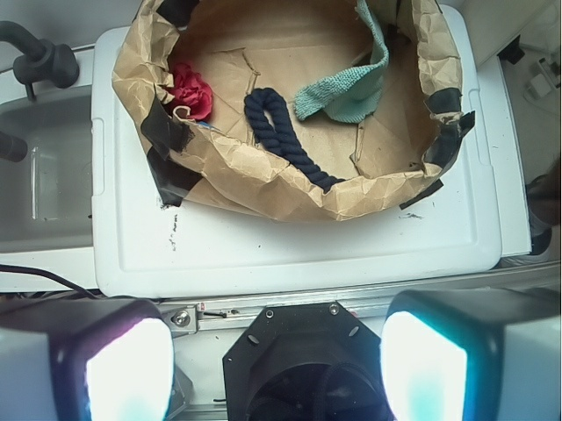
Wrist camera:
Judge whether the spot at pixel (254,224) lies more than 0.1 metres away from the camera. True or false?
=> true
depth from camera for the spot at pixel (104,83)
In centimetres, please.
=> 29.5 centimetres
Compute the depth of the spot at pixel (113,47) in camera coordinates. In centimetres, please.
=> 29.6 centimetres
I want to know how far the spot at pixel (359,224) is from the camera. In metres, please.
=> 0.281 metres
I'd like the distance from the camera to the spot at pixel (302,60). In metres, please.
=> 0.283 metres
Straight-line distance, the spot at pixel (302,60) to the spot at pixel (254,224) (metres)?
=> 0.170 metres
